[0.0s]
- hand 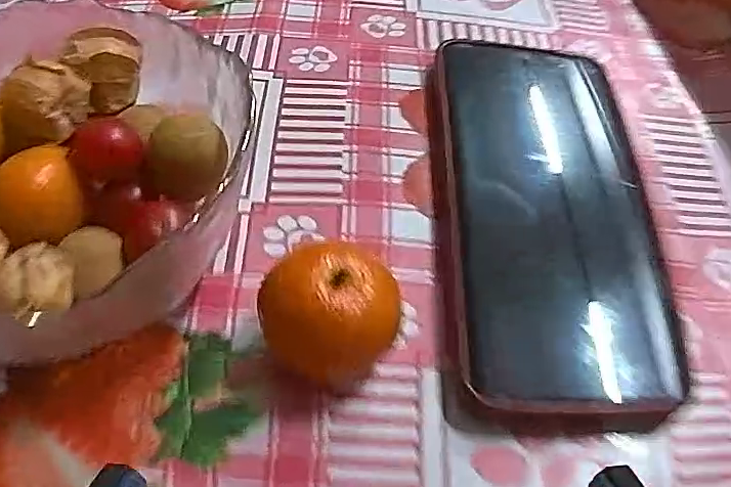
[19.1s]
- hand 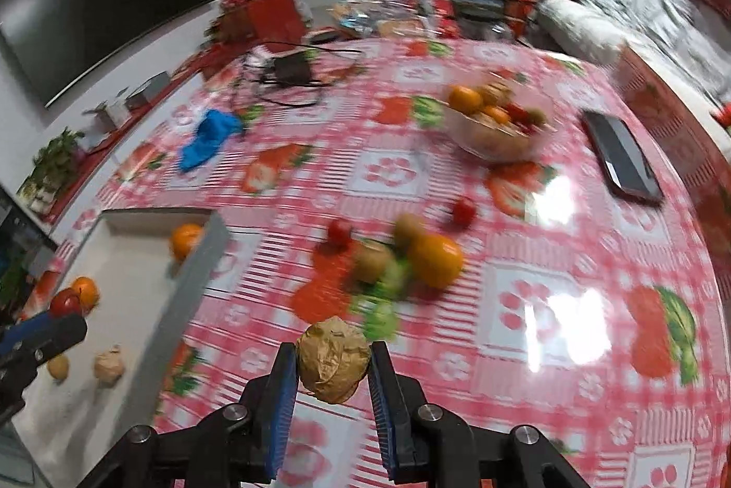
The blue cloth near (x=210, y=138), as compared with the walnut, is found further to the left in the image.
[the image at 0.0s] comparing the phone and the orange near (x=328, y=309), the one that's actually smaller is the orange.
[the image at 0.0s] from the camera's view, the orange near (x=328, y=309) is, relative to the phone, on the left.
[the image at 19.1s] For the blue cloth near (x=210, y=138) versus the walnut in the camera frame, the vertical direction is up.
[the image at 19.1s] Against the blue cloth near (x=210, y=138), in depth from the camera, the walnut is closer.
